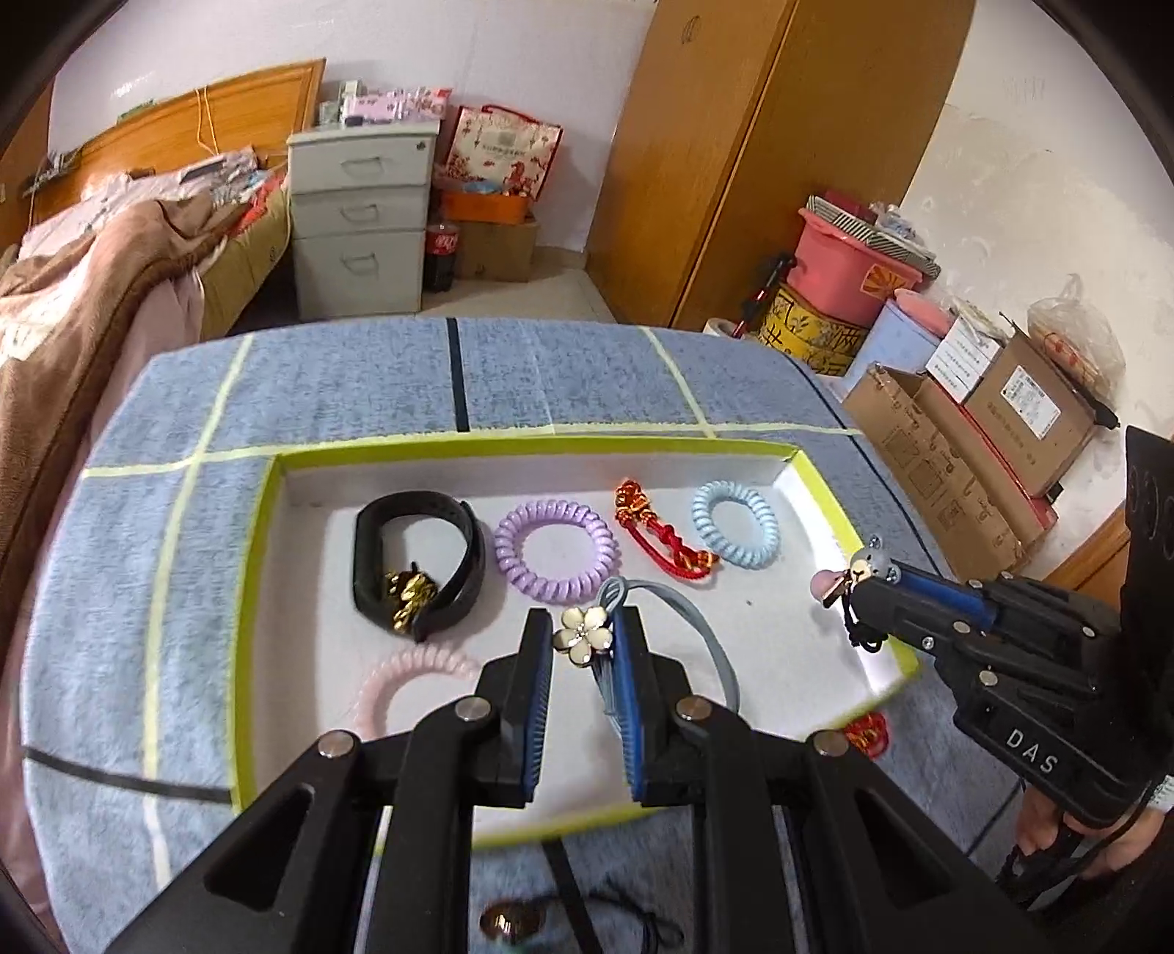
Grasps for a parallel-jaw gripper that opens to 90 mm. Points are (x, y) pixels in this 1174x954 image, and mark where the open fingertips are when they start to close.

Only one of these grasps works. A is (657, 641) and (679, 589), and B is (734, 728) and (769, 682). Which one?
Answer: A

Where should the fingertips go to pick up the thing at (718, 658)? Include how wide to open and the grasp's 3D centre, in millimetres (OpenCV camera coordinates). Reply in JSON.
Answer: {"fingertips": [[654, 665], [734, 598]], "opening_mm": 54, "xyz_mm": [50, 53, 181]}

